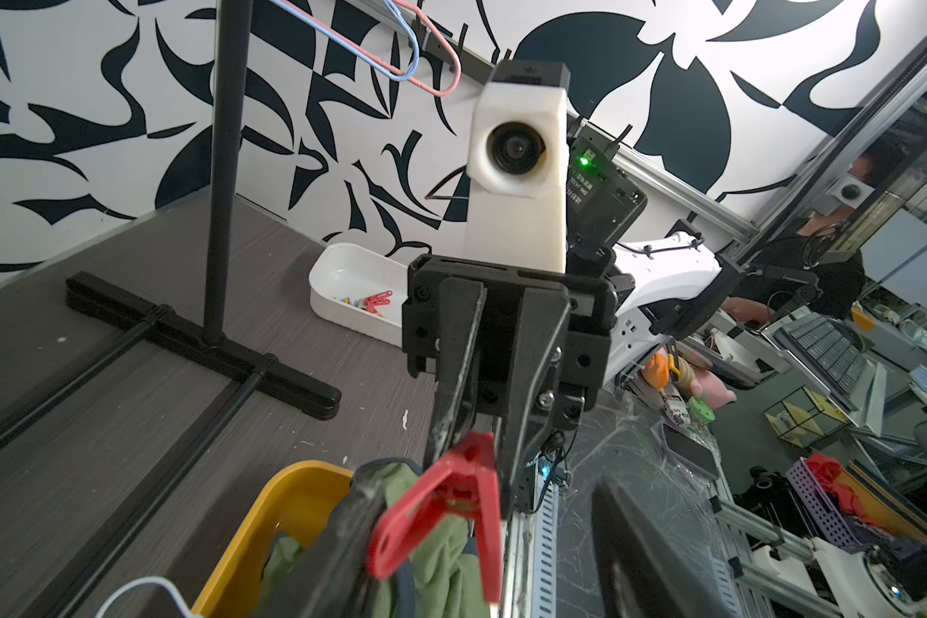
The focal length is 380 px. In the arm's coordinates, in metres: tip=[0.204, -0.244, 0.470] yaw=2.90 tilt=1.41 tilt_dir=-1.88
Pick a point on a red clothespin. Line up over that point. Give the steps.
Red clothespin: pixel (455, 488)
Going straight down, the gripper lands at: (483, 500)
Error right in the image ~ -0.006 m
Error up in the image ~ 0.004 m
Image right, in the arm's axes = (cos(yaw), sin(yaw)) = (cos(2.90), sin(2.90)) = (-0.971, 0.239)
Image up, in the arm's axes = (-sin(yaw), cos(yaw)) = (-0.239, -0.971)
Move = error right * image right + error up * image up = -0.006 * (-0.971, 0.239) + 0.004 * (-0.239, -0.971) = (0.005, -0.005) m
Target = tip + move = (0.204, -0.244) + (0.005, -0.005) = (0.209, -0.249) m
Distance to move = sqrt(0.005**2 + (-0.005)**2) = 0.007 m
Lined up before moving (within 0.02 m)? 0.007 < 0.02, so yes
